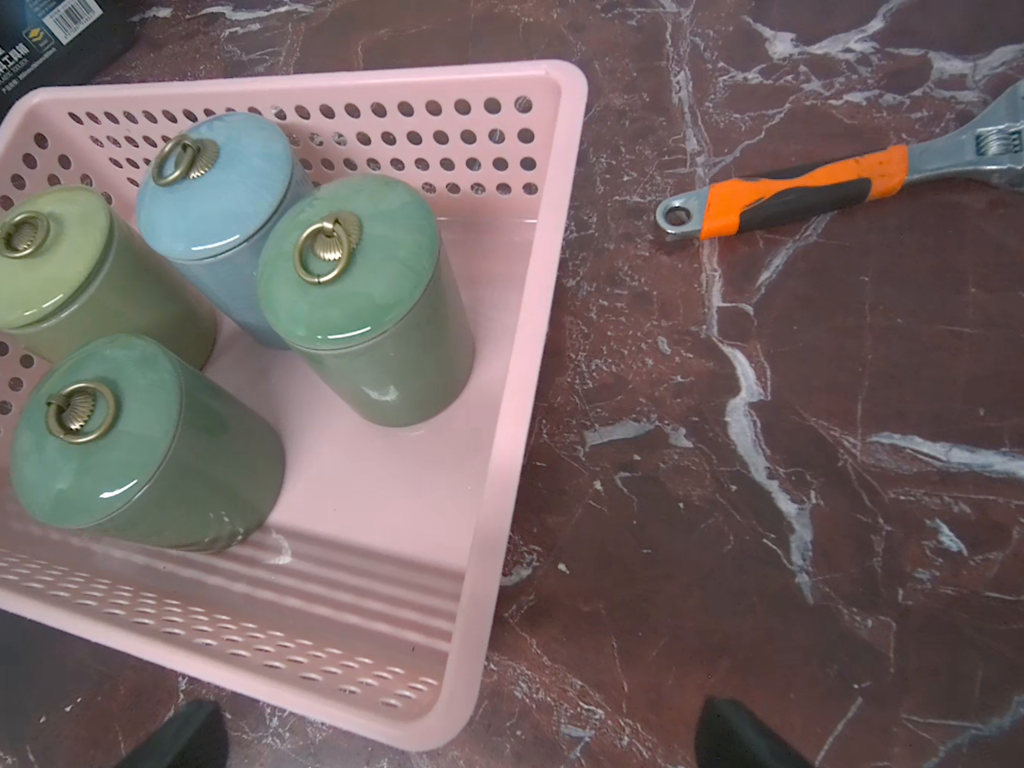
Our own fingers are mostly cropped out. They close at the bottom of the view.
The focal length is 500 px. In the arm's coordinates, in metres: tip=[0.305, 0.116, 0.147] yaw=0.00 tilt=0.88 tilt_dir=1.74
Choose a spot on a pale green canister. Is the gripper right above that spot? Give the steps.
Pale green canister: pixel (145, 459)
Where the gripper would land: (519, 692)
Gap right in the image: about -0.134 m
Gap up in the image: about 0.076 m
Image right, in the arm's axes = (cos(yaw), sin(yaw)) = (cos(0.00), sin(0.00)) = (1.000, 0.000)
Image up, in the arm's axes = (-sin(yaw), cos(yaw)) = (0.000, 1.000)
Move = gap right * image right + gap up * image up = -0.134 * (1.000, 0.000) + 0.076 * (0.000, 1.000) = (-0.134, 0.076) m
Target = tip + move = (0.305, 0.116) + (-0.134, 0.076) = (0.171, 0.192) m
Distance to move = sqrt((-0.134)^2 + 0.076^2) = 0.154 m
Lined up (within 0.02 m)? 0.154 >= 0.02, so no
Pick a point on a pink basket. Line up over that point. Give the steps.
Pink basket: pixel (333, 620)
Where the gripper would land: (519, 692)
Gap right in the image: about -0.089 m
Gap up in the image: about 0.027 m
Image right, in the arm's axes = (cos(yaw), sin(yaw)) = (cos(0.00), sin(0.00)) = (1.000, 0.000)
Image up, in the arm's axes = (-sin(yaw), cos(yaw)) = (0.000, 1.000)
Move = gap right * image right + gap up * image up = -0.089 * (1.000, 0.000) + 0.027 * (0.000, 1.000) = (-0.089, 0.027) m
Target = tip + move = (0.305, 0.116) + (-0.089, 0.027) = (0.216, 0.143) m
Distance to move = sqrt((-0.089)^2 + 0.027^2) = 0.093 m
Lined up to begin with (within 0.02 m)? 0.093 >= 0.02, so no
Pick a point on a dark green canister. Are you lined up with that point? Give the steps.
Dark green canister: pixel (359, 295)
Where the gripper would land: (519, 692)
Gap right in the image: about -0.048 m
Gap up in the image: about 0.129 m
Image right, in the arm's axes = (cos(yaw), sin(yaw)) = (cos(0.00), sin(0.00)) = (1.000, 0.000)
Image up, in the arm's axes = (-sin(yaw), cos(yaw)) = (0.000, 1.000)
Move = gap right * image right + gap up * image up = -0.048 * (1.000, 0.000) + 0.129 * (0.000, 1.000) = (-0.048, 0.129) m
Target = tip + move = (0.305, 0.116) + (-0.048, 0.129) = (0.257, 0.245) m
Distance to move = sqrt((-0.048)^2 + 0.129^2) = 0.138 m
Lined up (within 0.02 m)? 0.138 >= 0.02, so no
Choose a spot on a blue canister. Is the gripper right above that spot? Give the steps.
Blue canister: pixel (225, 180)
Where the gripper would land: (519, 692)
Gap right in the image: about -0.115 m
Gap up in the image: about 0.193 m
Image right, in the arm's axes = (cos(yaw), sin(yaw)) = (cos(0.00), sin(0.00)) = (1.000, 0.000)
Image up, in the arm's axes = (-sin(yaw), cos(yaw)) = (0.000, 1.000)
Move = gap right * image right + gap up * image up = -0.115 * (1.000, 0.000) + 0.193 * (0.000, 1.000) = (-0.115, 0.193) m
Target = tip + move = (0.305, 0.116) + (-0.115, 0.193) = (0.190, 0.309) m
Distance to move = sqrt((-0.115)^2 + 0.193^2) = 0.225 m
Lined up (within 0.02 m)? 0.225 >= 0.02, so no
